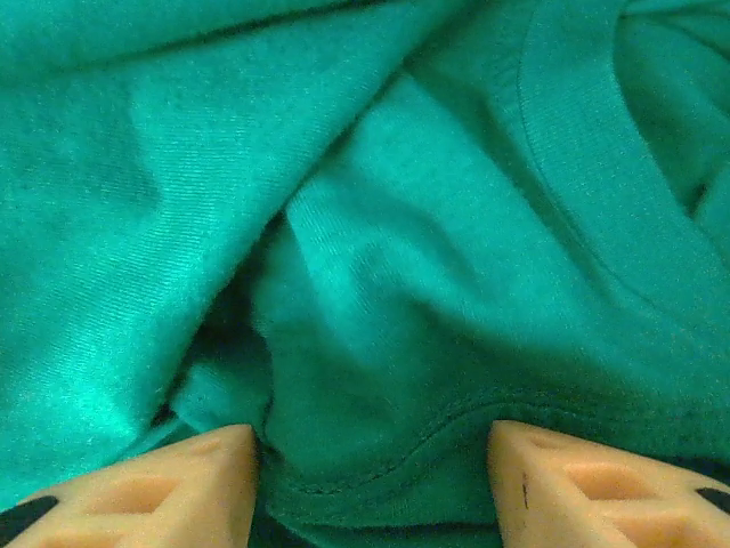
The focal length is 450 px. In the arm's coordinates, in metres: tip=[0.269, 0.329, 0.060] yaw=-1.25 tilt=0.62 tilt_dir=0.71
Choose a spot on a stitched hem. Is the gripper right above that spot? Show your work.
Stitched hem: at (376, 473)
Where the gripper would land: (374, 443)
Error right in the picture: about 0.001 m
Error up in the picture: about -0.006 m
Picture right, in the arm's axes = (cos(yaw), sin(yaw)) = (cos(-1.25), sin(-1.25)) = (0.315, -0.949)
Picture up, in the arm's axes = (-sin(yaw), cos(yaw)) = (0.949, 0.315)
Move = error right * picture right + error up * picture up = 0.001 * (0.315, -0.949) + (-0.006) * (0.949, 0.315) = (-0.005, -0.003) m
Goal = tip + move = (0.269, 0.329) + (-0.005, -0.003) = (0.264, 0.326) m
Length of the move = sqrt((-0.005)^2 + (-0.003)^2) = 0.006 m
Lined up (within 0.02 m)? 0.006 < 0.02, so yes
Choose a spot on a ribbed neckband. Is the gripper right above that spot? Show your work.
Ribbed neckband: at (570, 171)
Where the gripper would land: (374, 443)
Error right in the picture: about 0.041 m
Error up in the picture: about 0.053 m
Picture right, in the arm's axes = (cos(yaw), sin(yaw)) = (cos(-1.25), sin(-1.25)) = (0.315, -0.949)
Picture up, in the arm's axes = (-sin(yaw), cos(yaw)) = (0.949, 0.315)
Move = error right * picture right + error up * picture up = 0.041 * (0.315, -0.949) + 0.053 * (0.949, 0.315) = (0.063, -0.022) m
Goal = tip + move = (0.269, 0.329) + (0.063, -0.022) = (0.332, 0.307) m
Length of the move = sqrt(0.063^2 + (-0.022)^2) = 0.067 m
Lined up (within 0.02 m)? 0.067 >= 0.02, so no
